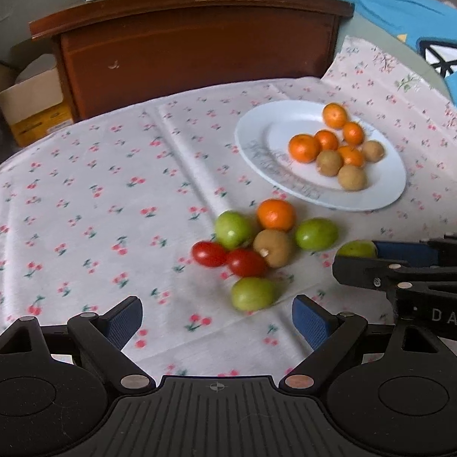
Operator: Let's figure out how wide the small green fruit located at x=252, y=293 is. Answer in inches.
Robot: 0.9 in
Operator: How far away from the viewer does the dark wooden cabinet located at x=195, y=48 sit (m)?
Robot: 0.333 m
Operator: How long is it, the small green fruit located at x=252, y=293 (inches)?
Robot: 1.3 in
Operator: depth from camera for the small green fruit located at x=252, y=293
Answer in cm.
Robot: 18.0 cm
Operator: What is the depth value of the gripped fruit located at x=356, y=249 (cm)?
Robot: 17.5 cm
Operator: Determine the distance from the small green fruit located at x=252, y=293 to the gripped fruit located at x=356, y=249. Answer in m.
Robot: 0.077 m
